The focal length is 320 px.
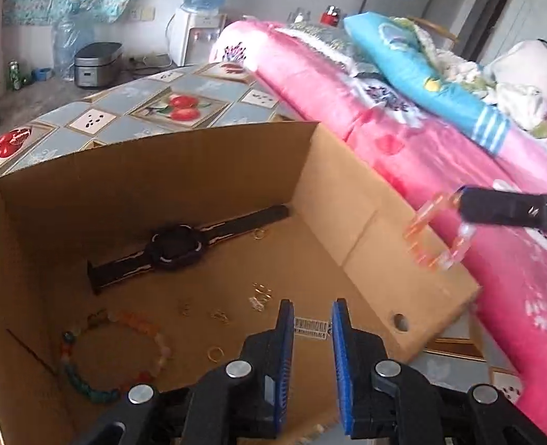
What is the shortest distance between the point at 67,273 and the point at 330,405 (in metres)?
0.249

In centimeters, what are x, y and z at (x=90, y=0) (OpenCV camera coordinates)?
(-107.6, -123.2, 123.8)

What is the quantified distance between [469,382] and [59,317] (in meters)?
0.384

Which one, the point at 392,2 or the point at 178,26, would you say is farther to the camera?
the point at 392,2

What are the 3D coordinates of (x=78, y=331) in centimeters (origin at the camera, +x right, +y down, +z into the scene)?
(-15.9, 8.4, 20.8)

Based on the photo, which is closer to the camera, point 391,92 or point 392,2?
point 391,92

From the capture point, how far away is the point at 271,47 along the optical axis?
66.7 cm

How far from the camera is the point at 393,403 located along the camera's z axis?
6.5 centimetres

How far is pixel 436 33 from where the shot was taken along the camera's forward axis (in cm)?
175.6

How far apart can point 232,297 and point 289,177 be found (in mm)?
139

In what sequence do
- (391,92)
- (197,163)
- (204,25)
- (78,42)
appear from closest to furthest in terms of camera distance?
1. (197,163)
2. (391,92)
3. (78,42)
4. (204,25)

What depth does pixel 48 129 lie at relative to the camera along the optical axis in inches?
14.39

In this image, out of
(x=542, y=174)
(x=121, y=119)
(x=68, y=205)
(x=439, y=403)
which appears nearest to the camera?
(x=439, y=403)

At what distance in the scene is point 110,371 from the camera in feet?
0.643

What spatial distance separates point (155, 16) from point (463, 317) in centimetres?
209.9

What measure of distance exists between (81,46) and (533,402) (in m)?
2.120

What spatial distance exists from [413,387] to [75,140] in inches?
17.81

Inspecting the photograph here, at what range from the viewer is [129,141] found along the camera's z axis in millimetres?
213

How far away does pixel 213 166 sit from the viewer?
0.271 m

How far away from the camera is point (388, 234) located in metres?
0.250

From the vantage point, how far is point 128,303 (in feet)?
0.782

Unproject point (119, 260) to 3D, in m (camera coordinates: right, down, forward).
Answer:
(-0.138, 0.032, 0.258)
